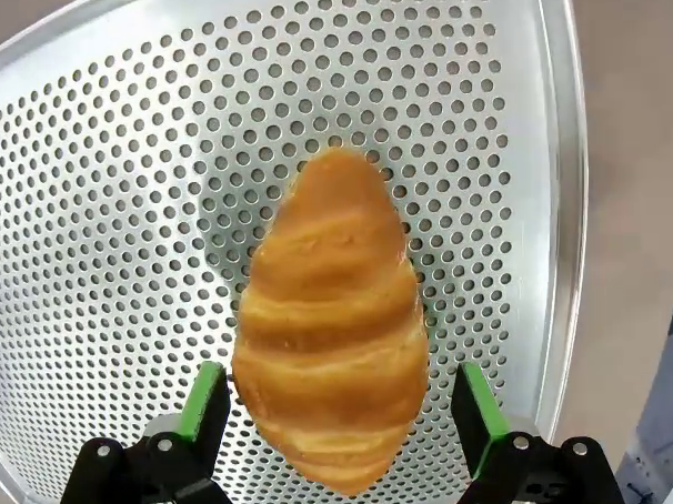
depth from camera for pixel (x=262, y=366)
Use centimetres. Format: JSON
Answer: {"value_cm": 12.1}
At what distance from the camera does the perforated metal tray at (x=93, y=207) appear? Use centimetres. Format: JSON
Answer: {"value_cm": 14.1}
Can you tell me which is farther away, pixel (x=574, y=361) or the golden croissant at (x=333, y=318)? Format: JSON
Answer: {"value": "pixel (x=574, y=361)"}
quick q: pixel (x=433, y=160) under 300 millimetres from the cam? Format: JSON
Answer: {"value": true}
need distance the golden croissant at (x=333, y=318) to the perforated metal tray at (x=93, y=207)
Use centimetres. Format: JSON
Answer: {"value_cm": 10.7}
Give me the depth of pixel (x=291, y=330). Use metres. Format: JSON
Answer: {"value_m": 0.117}
